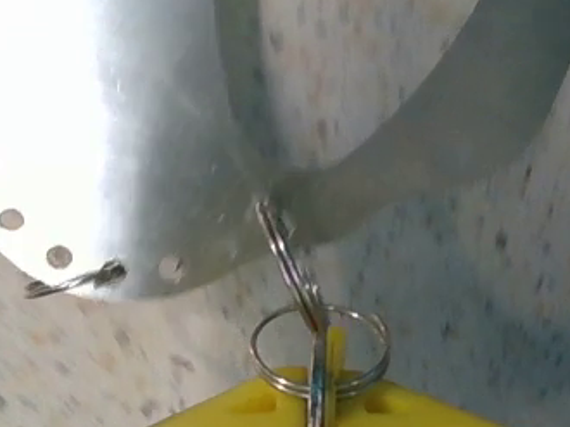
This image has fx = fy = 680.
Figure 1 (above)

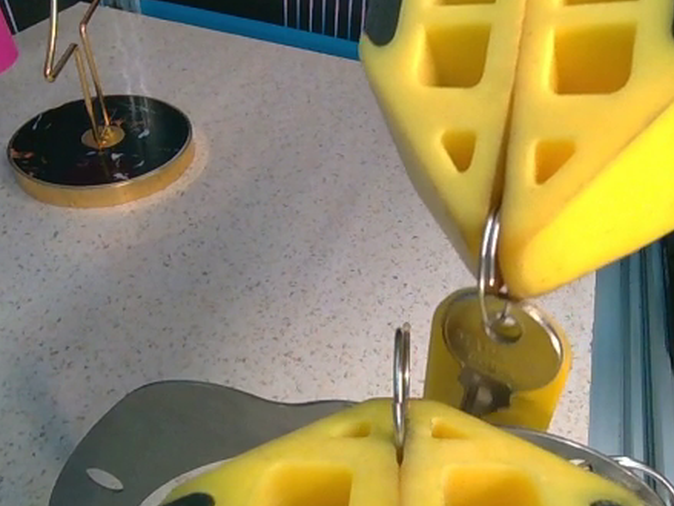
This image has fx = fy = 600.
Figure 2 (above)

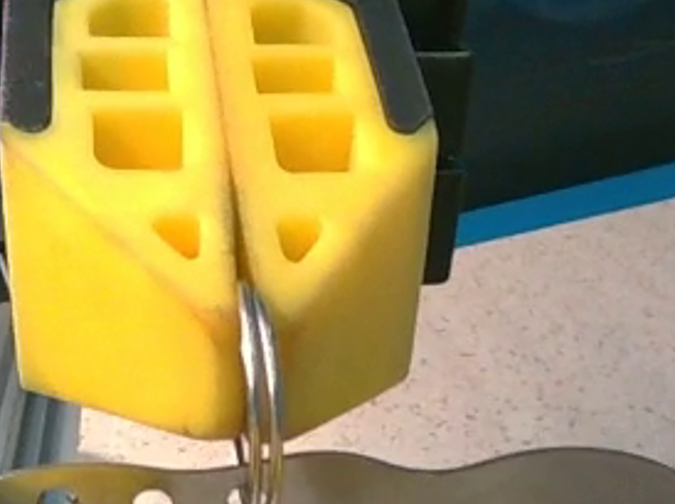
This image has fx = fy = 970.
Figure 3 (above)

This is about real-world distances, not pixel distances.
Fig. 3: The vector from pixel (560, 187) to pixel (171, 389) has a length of 70.8 cm.
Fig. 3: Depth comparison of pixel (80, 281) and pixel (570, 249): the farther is pixel (570, 249).
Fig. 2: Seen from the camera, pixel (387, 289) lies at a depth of 45.6 cm.
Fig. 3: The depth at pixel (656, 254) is 64.0 cm.
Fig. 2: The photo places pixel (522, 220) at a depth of 7.2 cm.
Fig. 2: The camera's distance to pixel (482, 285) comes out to 7.6 cm.
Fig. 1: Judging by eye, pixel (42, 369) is 14.2 cm from the camera.
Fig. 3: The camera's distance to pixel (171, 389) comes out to 9.5 cm.
